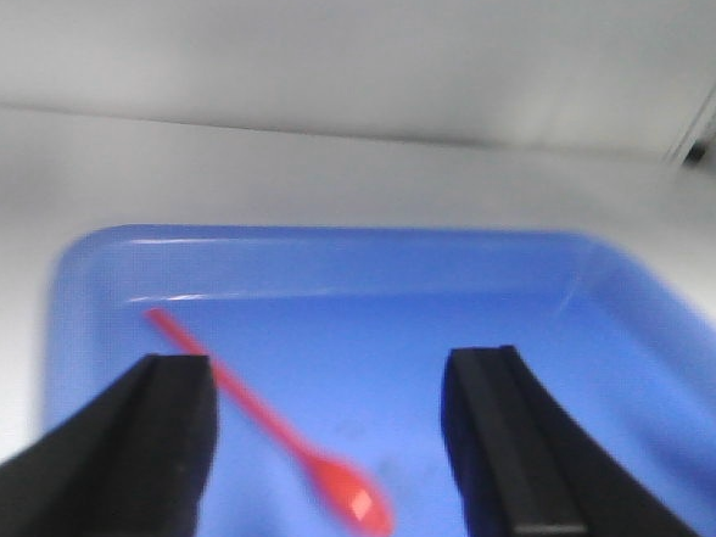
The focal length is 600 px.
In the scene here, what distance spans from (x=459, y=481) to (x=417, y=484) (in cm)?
15.0

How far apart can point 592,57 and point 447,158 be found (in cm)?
16.2

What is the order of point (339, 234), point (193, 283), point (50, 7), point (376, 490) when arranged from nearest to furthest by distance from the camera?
point (376, 490) < point (193, 283) < point (339, 234) < point (50, 7)

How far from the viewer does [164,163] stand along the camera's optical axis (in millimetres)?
393

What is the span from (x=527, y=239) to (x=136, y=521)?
31.8cm

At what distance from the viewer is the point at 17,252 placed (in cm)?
29.4

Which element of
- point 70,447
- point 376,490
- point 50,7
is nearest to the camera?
point 70,447

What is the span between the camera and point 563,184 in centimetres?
52.7

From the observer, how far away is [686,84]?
59.1 centimetres

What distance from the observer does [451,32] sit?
0.47 meters

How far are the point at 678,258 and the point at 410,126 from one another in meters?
0.23

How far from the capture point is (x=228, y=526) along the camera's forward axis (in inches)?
8.26

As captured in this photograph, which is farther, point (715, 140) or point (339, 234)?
point (715, 140)

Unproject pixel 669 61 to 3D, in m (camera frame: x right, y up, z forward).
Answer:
(0.288, 0.192, 0.566)

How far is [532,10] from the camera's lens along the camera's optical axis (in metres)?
0.49

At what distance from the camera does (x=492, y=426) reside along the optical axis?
0.291 feet

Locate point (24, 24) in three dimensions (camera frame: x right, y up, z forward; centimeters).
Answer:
(-21.6, 15.8, 37.7)

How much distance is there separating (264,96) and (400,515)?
0.33 meters

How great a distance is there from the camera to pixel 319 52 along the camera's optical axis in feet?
1.48

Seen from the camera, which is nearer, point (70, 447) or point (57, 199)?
point (70, 447)

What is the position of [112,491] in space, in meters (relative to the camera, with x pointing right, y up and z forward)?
(-0.030, -0.027, 0.074)

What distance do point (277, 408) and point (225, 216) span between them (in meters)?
0.14

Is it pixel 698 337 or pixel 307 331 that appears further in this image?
pixel 698 337
